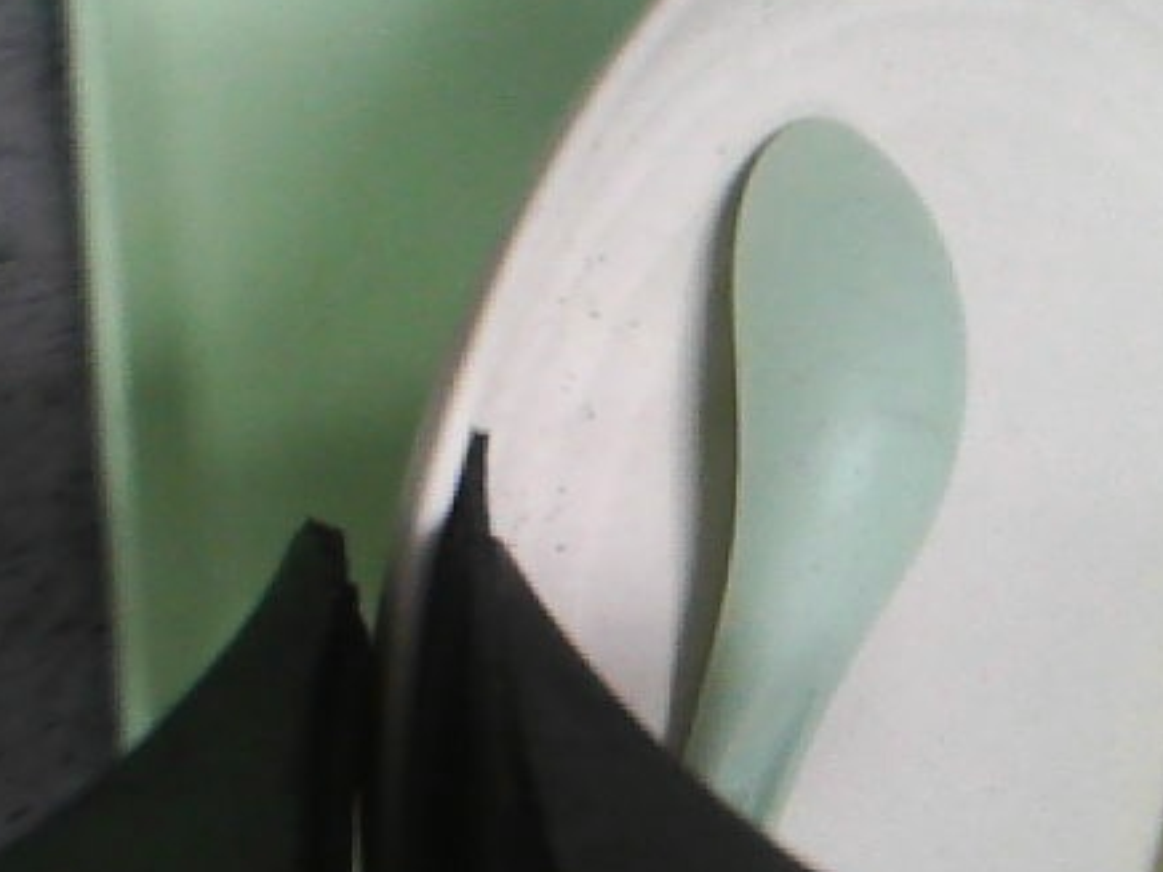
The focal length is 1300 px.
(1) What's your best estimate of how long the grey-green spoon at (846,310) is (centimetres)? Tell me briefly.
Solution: close to 8.4 centimeters
